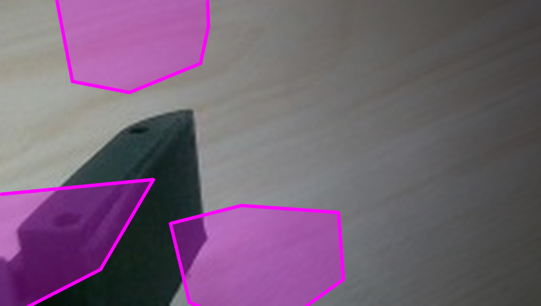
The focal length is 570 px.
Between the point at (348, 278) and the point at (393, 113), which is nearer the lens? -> point at (348, 278)
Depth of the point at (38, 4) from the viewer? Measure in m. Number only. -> 0.167
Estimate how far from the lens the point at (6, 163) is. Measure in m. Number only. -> 0.143
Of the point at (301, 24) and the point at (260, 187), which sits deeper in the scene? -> point at (301, 24)
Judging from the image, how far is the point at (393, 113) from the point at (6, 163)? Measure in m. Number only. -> 0.096
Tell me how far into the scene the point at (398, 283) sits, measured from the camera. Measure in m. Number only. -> 0.131
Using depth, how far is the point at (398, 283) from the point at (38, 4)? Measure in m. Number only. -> 0.125
